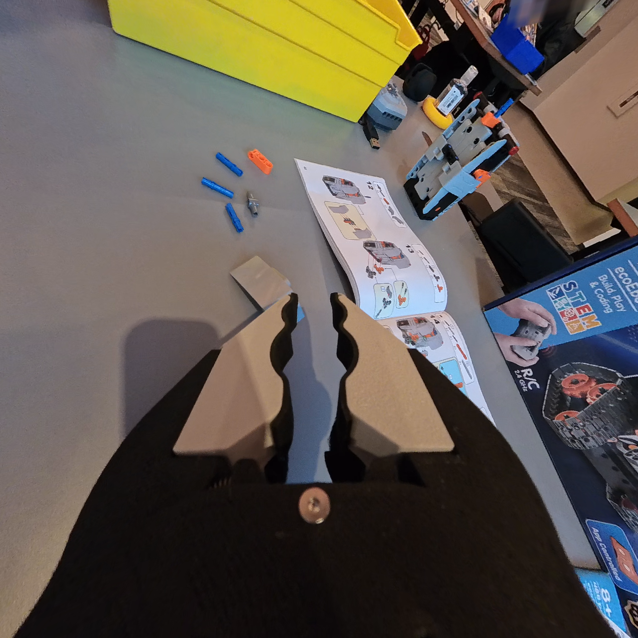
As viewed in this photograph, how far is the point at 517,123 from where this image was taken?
486.2 cm

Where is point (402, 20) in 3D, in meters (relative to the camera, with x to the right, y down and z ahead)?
(0.092, -0.330, 0.296)

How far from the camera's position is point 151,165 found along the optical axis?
0.191 m

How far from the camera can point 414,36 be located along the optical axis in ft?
0.940

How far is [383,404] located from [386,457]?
0.047 feet

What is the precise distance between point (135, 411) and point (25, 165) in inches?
6.11

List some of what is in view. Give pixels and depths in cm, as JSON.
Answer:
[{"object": "booklet", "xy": [379, 248], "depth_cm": 25.7}, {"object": "grey table", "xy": [103, 207], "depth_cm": 16.4}, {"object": "grey panel", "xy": [260, 281], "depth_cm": 18.3}]

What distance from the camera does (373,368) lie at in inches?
3.41

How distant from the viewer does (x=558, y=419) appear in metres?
0.268

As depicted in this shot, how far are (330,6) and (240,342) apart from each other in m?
0.320

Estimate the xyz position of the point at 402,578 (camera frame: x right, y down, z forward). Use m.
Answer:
(0.013, 0.040, 0.042)

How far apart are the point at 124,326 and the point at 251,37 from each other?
0.284 m

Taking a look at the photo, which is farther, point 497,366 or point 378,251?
point 497,366

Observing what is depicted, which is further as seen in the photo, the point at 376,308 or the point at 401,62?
the point at 401,62

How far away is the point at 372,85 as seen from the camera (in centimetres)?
31.7

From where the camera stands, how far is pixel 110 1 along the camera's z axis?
0.669ft

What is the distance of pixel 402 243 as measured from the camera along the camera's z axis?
282 mm

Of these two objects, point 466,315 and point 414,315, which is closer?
point 414,315
